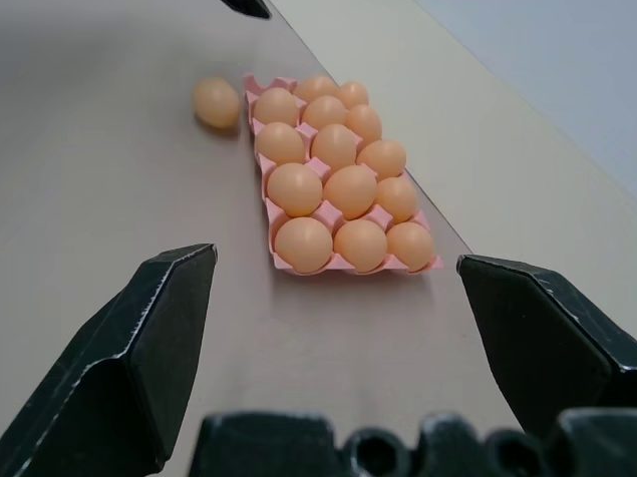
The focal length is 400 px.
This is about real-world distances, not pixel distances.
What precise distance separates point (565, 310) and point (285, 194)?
23.3 centimetres

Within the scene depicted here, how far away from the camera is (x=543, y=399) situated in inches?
2.78

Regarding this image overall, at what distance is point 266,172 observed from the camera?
306mm

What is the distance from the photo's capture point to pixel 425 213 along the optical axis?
390 mm

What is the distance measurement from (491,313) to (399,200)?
0.792 feet

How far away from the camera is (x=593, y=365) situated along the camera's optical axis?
60mm

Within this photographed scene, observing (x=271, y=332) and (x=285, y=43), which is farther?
(x=285, y=43)

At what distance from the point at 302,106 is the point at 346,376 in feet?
0.833

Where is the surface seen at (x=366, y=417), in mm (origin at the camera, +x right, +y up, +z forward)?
(28, -106, 234)

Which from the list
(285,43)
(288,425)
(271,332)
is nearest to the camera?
(288,425)

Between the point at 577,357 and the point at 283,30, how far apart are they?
1.901 ft

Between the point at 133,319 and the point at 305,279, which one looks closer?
the point at 133,319

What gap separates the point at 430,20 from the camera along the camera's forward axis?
767mm

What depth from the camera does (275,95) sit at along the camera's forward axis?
0.353 meters

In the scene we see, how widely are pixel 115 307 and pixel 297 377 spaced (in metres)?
0.188

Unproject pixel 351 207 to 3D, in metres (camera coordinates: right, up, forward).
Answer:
(0.026, 0.024, 0.310)

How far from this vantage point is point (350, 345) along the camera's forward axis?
0.866 ft

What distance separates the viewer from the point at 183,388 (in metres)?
0.075

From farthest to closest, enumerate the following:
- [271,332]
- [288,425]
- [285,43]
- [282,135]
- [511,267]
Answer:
[285,43] > [282,135] > [271,332] > [511,267] > [288,425]

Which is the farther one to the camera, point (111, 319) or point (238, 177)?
point (238, 177)

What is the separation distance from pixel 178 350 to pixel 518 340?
6.5 centimetres

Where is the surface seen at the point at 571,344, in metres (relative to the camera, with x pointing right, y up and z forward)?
(0.041, -0.017, 0.064)

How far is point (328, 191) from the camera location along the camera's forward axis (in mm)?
314
